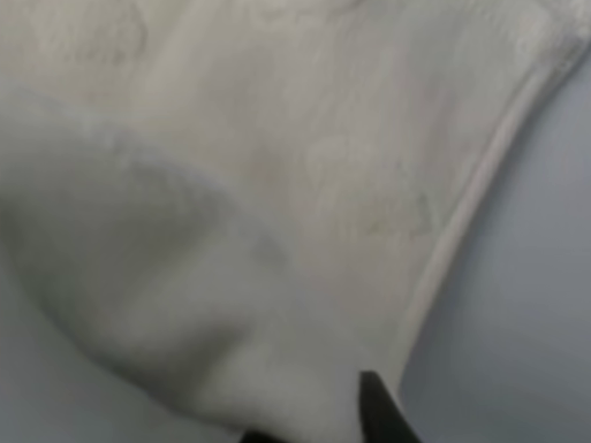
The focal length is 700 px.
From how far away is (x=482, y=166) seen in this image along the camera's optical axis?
193 millimetres

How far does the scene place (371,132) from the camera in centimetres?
19.0

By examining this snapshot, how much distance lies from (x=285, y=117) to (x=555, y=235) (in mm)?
86

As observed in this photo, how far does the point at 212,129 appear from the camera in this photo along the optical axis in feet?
0.61

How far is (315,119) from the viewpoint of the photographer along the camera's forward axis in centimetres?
18.9

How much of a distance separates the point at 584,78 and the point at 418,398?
4.07 inches

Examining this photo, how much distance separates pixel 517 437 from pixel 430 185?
79mm

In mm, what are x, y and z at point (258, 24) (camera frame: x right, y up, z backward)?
(-10, 53, -189)

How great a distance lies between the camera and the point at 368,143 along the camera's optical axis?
189 mm

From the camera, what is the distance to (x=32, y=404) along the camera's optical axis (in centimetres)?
19.0

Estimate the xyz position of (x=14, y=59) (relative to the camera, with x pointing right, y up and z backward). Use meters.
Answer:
(-0.076, 0.044, -0.191)

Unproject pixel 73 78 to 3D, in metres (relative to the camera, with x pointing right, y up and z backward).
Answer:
(-0.060, 0.039, -0.191)

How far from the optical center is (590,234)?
0.671 feet

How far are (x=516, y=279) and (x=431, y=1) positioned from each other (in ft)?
0.27

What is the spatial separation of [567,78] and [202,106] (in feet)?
0.34

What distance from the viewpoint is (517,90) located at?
0.640ft

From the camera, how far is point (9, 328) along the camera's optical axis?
0.611 ft

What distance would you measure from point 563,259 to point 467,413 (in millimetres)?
53
